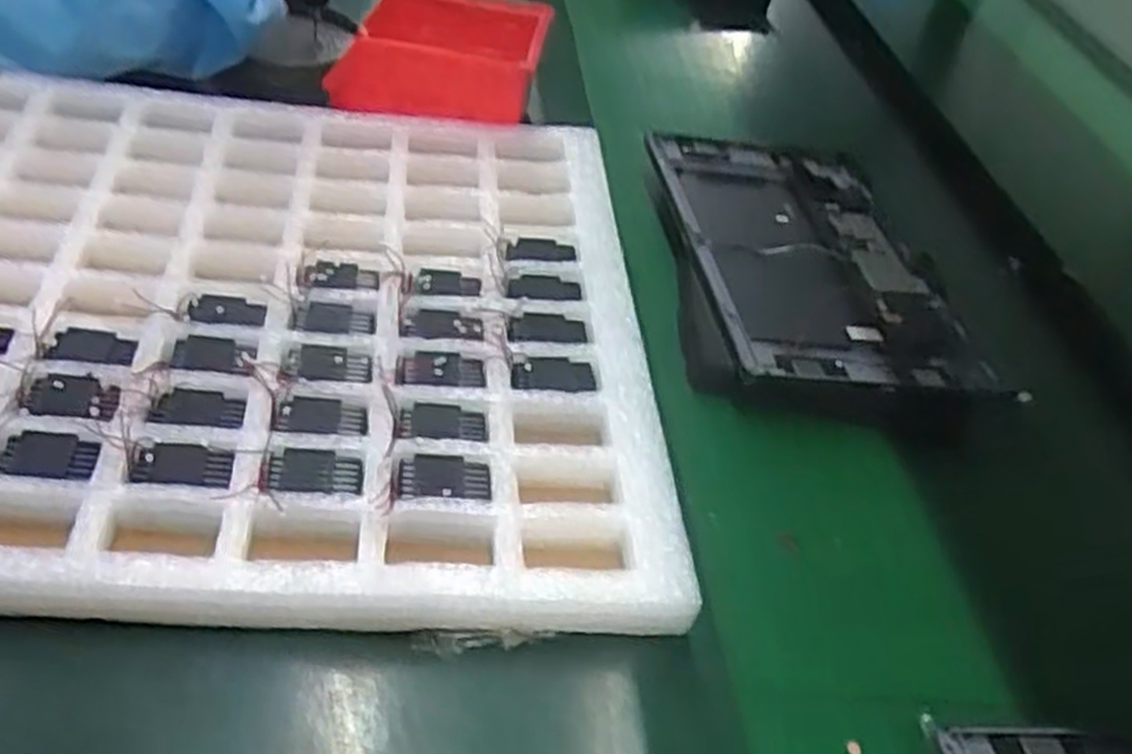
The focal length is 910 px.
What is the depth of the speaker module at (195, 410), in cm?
39.9
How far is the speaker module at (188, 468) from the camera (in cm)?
37.3
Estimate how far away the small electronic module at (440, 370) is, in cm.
43.3
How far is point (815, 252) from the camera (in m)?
0.570
